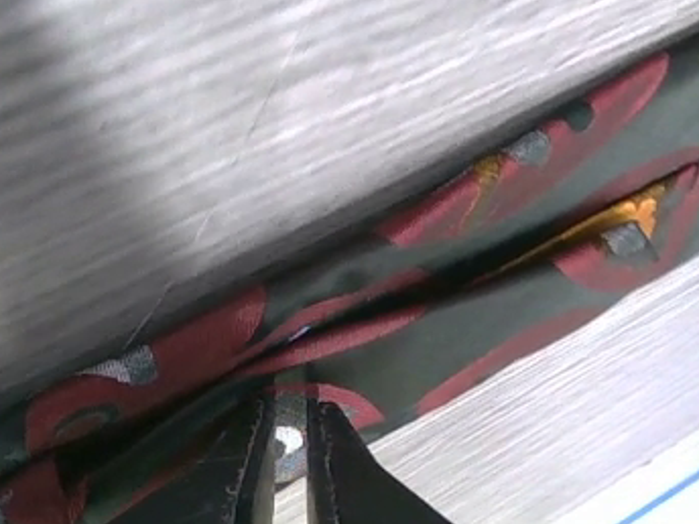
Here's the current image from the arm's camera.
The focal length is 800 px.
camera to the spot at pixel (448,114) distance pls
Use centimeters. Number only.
13.1

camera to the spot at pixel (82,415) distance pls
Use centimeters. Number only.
12.2

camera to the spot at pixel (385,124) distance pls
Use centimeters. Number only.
12.5

